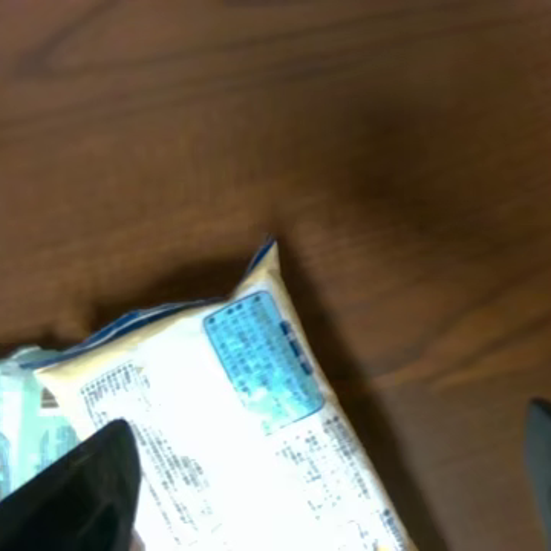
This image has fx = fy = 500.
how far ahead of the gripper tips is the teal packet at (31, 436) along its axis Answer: ~114 mm.
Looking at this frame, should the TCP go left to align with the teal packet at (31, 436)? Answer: Yep.
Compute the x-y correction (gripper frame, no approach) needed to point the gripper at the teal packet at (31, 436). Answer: Left: 141 mm, then down: 102 mm.
